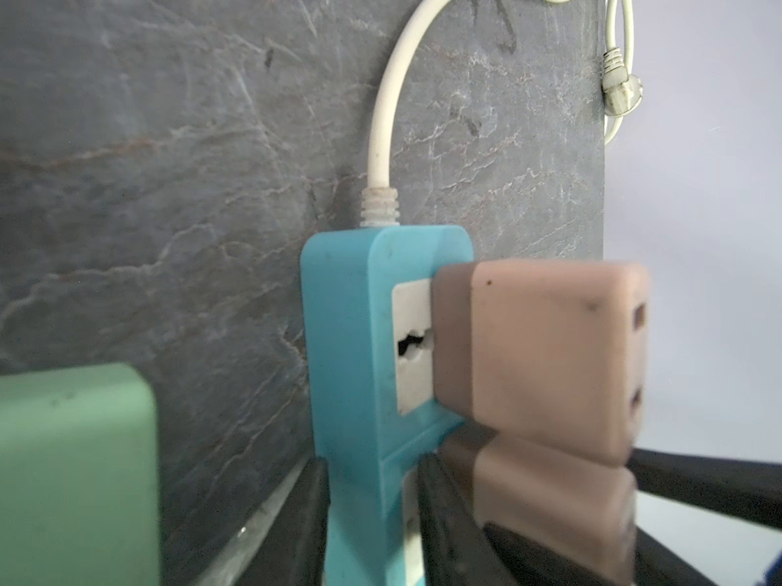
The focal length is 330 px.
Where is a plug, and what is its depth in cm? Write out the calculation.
Position in the image: (622, 86)
Endpoints: (602, 83), (639, 79)
Apparent size = √((639 − 602)² + (83 − 79)²) = 37 px
Actual size ≈ 3.4 cm
Distance = focal length × actual size / apparent size = 330 × 3.4 / 37 = 30.3 cm
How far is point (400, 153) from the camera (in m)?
0.130
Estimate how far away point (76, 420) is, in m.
0.049
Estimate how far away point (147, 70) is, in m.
0.073
